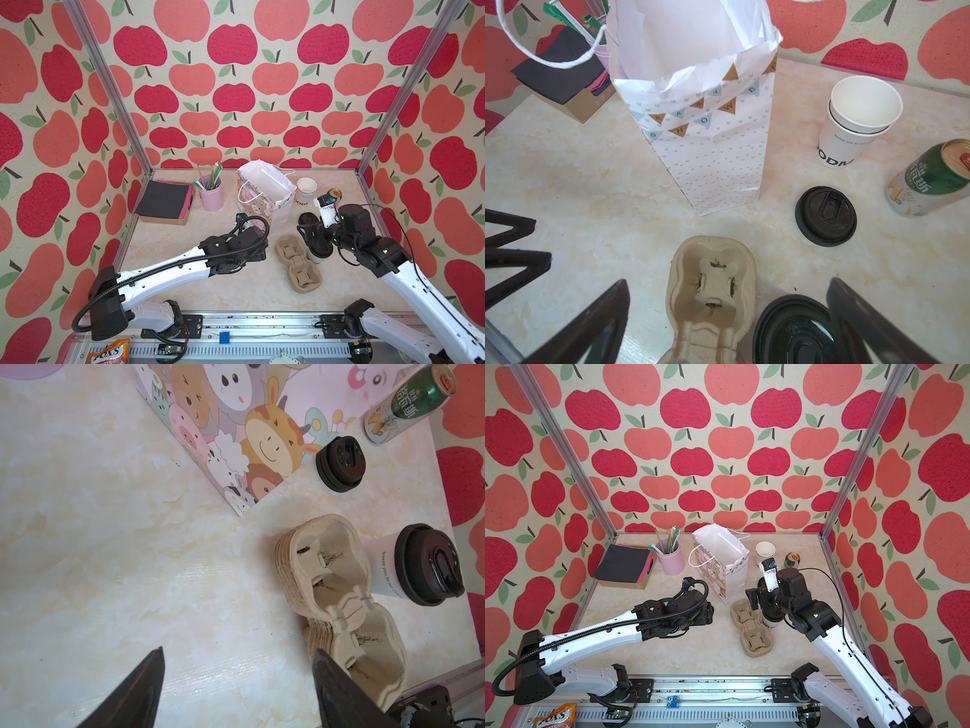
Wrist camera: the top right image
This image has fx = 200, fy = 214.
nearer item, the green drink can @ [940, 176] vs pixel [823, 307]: pixel [823, 307]
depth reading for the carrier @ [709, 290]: 28.3 cm
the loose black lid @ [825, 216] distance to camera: 31.5 cm
